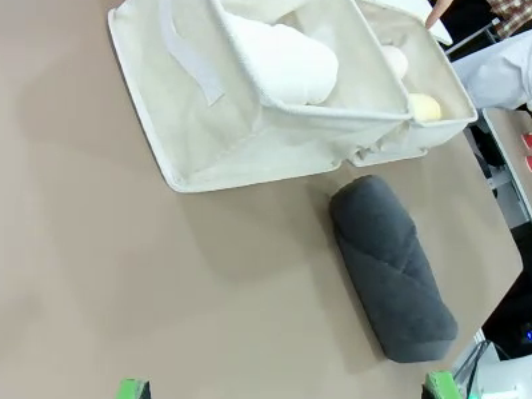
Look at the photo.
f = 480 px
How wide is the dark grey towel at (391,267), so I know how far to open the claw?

3.5 in

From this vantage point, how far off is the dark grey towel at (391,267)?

20.2 in

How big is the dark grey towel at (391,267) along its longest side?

8.5 in

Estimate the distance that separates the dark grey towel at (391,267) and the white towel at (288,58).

10.0 in

